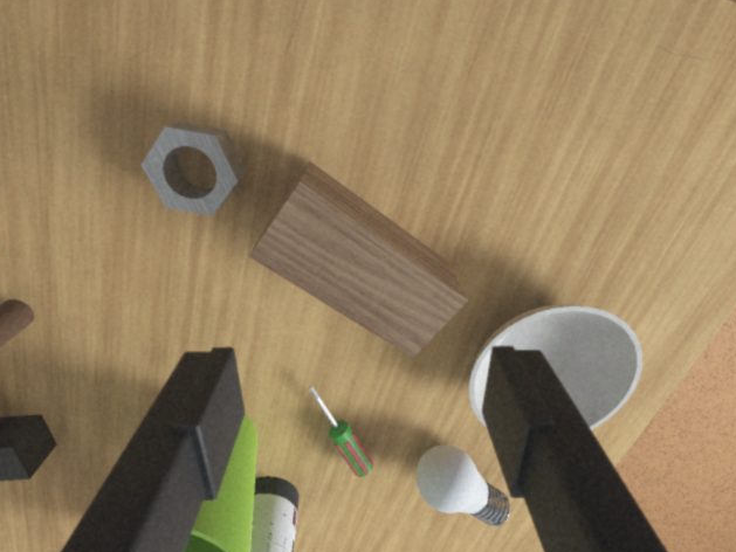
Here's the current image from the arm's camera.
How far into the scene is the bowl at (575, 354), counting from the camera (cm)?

27.6 centimeters.

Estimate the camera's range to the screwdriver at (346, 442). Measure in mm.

286 millimeters.

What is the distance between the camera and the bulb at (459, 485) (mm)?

276 millimeters.

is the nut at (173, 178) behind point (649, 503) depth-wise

No.

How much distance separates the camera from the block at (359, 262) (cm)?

19.3 centimeters.

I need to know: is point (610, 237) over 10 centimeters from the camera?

Yes.

